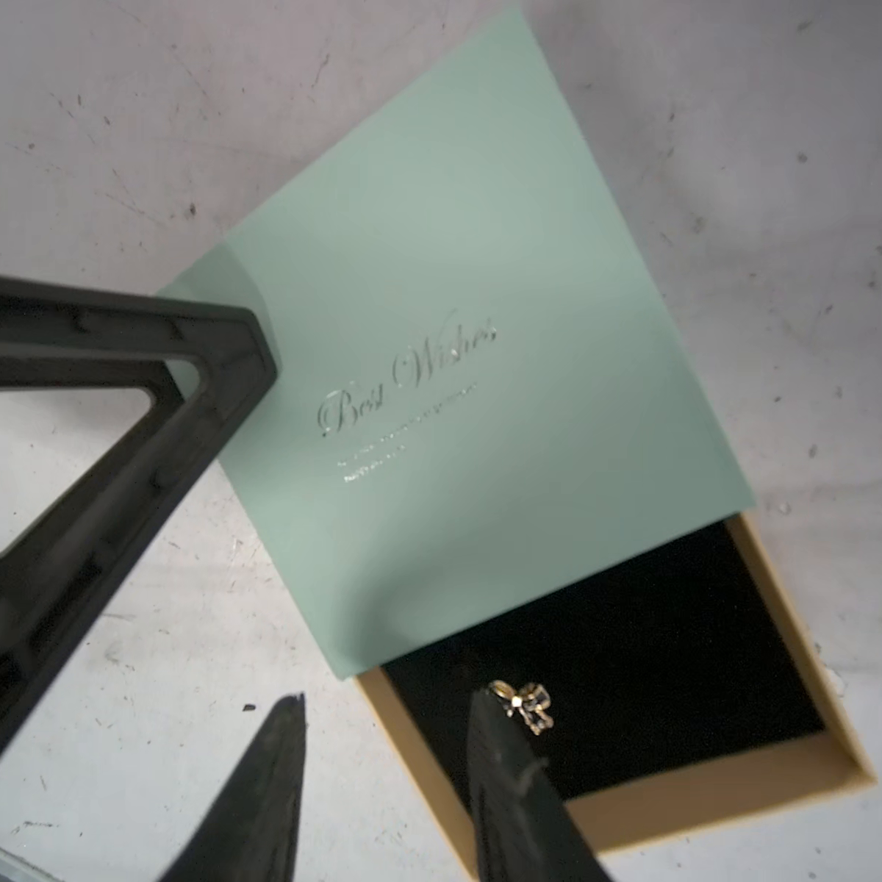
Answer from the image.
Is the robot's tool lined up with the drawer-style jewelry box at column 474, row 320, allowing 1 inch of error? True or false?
false
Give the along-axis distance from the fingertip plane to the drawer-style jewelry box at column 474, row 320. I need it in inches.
roughly 1.3 inches
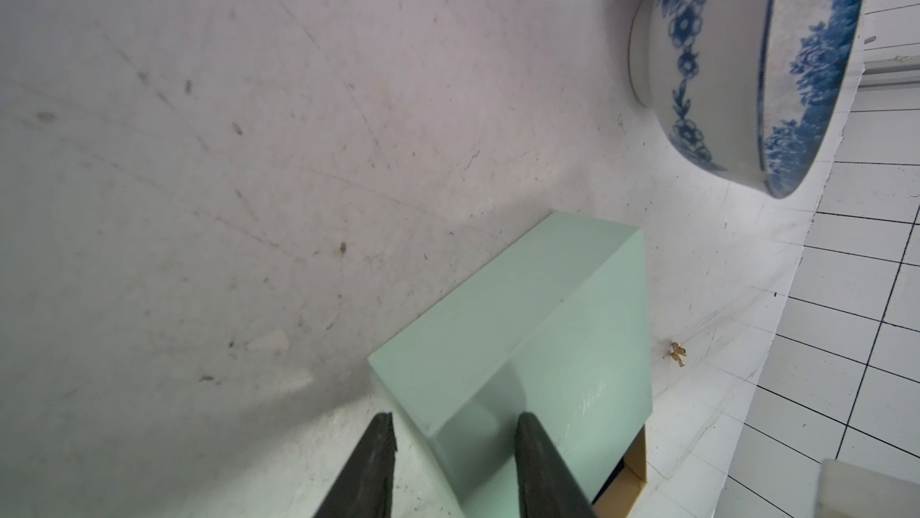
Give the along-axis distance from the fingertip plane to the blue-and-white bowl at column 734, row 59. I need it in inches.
roughly 1.8 inches
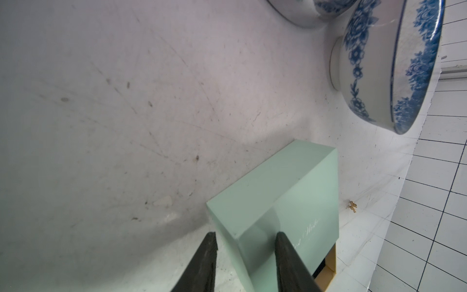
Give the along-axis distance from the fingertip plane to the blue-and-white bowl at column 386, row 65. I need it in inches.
roughly 1.7 inches
